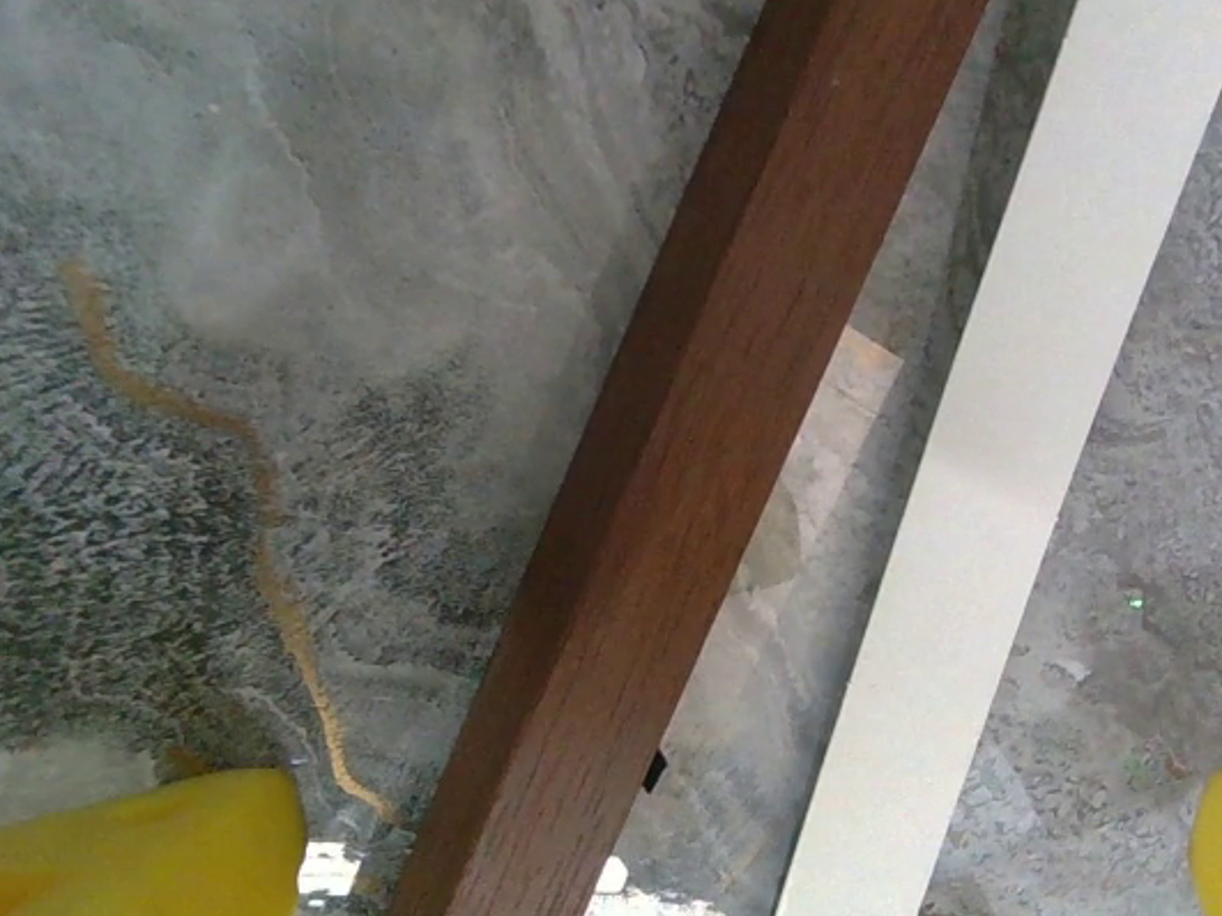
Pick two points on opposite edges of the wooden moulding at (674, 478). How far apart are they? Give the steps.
Actual span ≈ 2.0 cm
Endpoints: (582, 438), (759, 516)
Apparent span = √((759 − 582)² + (516 − 438)²) = 193 px
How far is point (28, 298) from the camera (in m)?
0.073
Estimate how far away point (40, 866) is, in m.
0.071
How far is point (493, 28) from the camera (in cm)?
8.2
